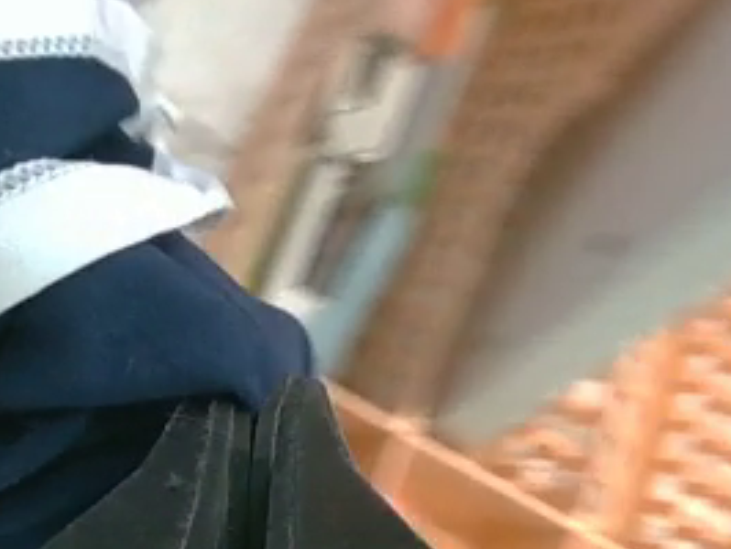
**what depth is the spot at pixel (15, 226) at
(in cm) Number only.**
13.0

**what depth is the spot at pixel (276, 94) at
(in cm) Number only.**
44.2

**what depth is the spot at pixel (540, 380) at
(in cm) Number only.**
31.7

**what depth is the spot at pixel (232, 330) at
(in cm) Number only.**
13.5

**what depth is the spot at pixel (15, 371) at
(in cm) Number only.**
13.2

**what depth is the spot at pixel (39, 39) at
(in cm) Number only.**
14.7

